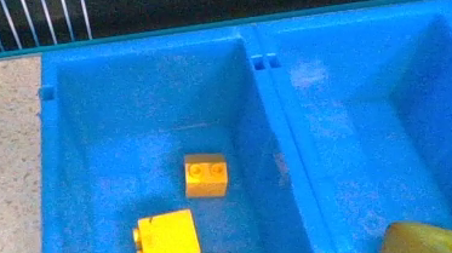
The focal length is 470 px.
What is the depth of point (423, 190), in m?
0.376
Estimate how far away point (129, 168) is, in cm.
39.3
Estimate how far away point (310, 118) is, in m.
0.415
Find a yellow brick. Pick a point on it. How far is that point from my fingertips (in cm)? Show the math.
Where the fingertips would meet: at (174, 247), depth: about 9.3 cm
Yellow brick: at (164, 237), depth: about 32.7 cm
Forward = object depth - fingertip depth = 32.7 - 9.3 = 23.4 cm
Right of the fingertips: about -0.4 cm
Down from the fingertips: about 7.9 cm
Total distance = sqrt(forward^2 + right^2 + down^2) = sqrt(23.4^2 + (-0.4)^2 + 7.9^2) = 24.7 cm
